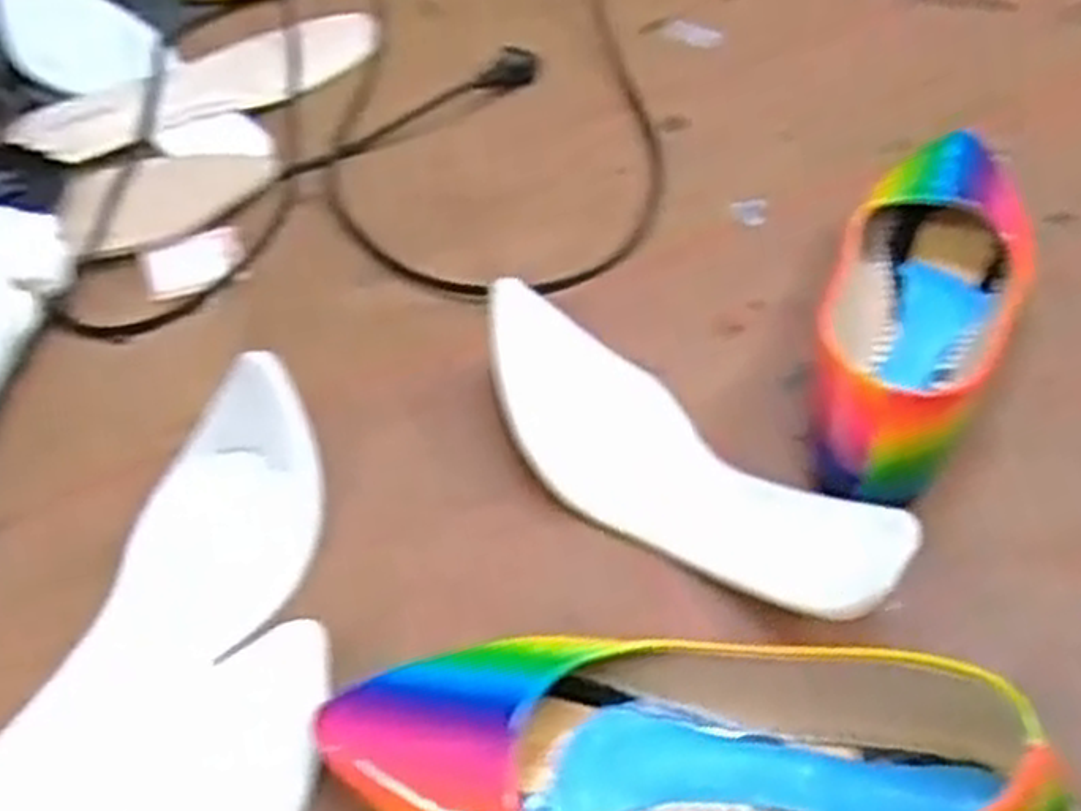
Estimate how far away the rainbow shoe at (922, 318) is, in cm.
58.6
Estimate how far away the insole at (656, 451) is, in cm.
52.3
